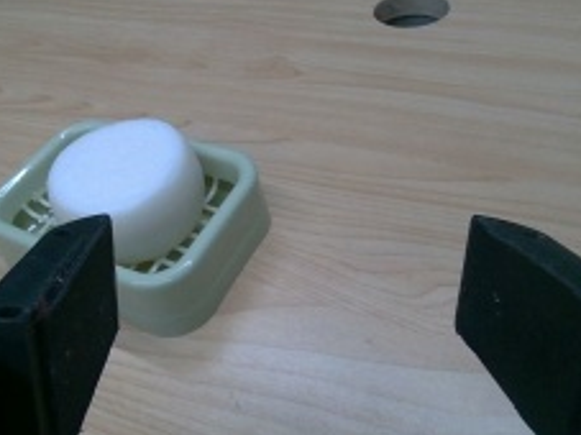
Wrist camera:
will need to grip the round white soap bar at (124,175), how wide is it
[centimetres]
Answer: 6.4 centimetres
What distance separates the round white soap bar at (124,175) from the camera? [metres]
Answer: 0.230 metres
